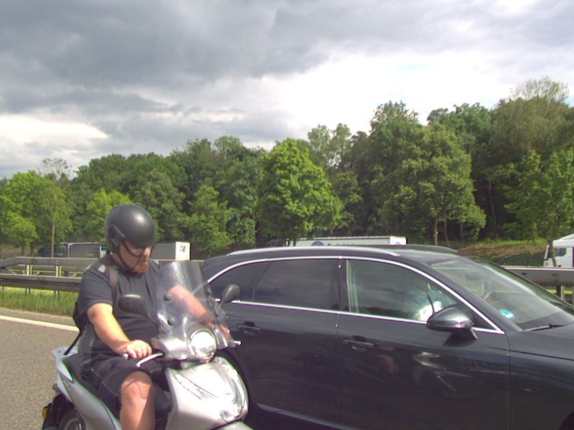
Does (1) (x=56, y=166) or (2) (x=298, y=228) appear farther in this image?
(1) (x=56, y=166)

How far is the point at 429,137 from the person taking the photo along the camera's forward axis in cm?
5966

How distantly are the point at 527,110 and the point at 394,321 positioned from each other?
62162mm

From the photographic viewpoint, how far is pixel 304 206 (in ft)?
144

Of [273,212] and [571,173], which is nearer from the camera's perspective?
[571,173]

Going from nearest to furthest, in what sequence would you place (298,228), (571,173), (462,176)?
(571,173), (298,228), (462,176)

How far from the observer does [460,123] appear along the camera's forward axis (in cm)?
7037

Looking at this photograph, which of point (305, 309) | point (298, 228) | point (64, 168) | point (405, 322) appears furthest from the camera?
point (64, 168)

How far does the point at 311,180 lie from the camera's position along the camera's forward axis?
44972 mm

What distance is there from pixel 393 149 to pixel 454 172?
689 inches

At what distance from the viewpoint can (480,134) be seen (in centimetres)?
7012

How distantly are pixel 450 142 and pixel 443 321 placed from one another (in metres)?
57.2

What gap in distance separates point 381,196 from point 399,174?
13612 millimetres

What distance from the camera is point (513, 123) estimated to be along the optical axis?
6105cm

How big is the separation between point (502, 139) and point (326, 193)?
28.5m

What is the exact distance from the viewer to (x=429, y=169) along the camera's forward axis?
2275 inches

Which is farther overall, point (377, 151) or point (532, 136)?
point (377, 151)

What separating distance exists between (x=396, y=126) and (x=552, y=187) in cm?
4383

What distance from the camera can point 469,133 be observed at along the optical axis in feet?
234

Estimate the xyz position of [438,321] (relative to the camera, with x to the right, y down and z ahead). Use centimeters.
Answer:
(124, 85, 495)

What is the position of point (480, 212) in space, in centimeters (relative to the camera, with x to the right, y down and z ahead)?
(1907, -25, 6046)

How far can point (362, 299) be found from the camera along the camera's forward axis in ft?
16.3

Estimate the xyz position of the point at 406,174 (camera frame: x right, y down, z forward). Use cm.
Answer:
(1176, -384, 5985)
